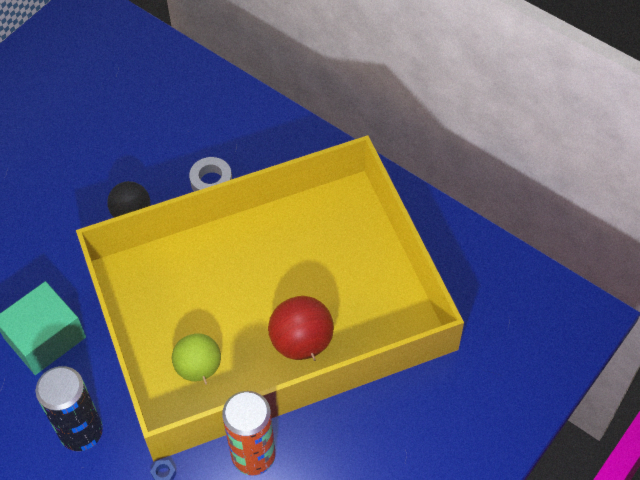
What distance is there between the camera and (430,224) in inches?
60.94

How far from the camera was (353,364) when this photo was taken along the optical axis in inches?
53.76

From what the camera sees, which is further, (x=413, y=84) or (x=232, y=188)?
(x=413, y=84)

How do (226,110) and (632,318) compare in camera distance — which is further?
(226,110)

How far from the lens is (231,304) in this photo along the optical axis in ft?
4.872

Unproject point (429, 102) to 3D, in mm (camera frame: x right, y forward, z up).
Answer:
(167, 1765, 210)

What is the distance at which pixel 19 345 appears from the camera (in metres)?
1.399

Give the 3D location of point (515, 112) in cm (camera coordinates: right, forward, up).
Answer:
(27.8, 164.6, 18.2)

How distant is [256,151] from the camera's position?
5.294 feet

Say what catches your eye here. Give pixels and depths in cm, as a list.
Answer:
- nut [163,465]: 136.8 cm
- box [40,328]: 141.1 cm

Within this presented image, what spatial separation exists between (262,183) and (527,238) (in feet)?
1.764

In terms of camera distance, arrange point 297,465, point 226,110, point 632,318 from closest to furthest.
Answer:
point 297,465
point 632,318
point 226,110

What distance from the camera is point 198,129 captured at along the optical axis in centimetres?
163.5

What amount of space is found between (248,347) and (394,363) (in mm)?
187

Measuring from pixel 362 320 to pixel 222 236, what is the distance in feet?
0.733

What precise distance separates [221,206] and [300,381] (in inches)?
11.69

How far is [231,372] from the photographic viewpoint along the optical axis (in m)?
1.435

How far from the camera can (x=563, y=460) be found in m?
2.192
